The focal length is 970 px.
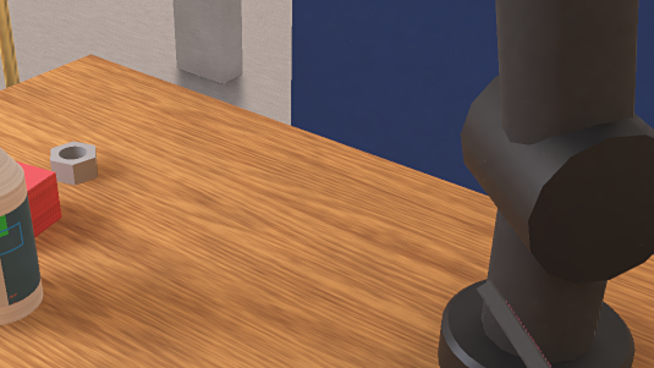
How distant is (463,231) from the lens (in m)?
0.79

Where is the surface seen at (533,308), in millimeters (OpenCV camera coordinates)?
(124, 75, 580)

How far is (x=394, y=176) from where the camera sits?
86.6 cm

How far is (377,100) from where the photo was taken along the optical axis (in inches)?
82.41

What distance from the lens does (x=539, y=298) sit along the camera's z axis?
0.58 m

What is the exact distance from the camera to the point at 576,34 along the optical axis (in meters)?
0.49

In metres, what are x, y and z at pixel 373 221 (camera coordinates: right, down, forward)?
(0.038, 0.031, 0.800)

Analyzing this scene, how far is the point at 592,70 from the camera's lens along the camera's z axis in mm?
497

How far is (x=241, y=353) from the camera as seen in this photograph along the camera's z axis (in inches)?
25.56

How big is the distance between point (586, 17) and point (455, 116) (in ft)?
4.97

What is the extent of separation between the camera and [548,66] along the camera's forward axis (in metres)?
0.50

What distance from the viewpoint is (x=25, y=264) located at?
2.169 feet

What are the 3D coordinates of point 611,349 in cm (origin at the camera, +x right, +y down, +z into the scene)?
(18.1, 10.5, 61.2)
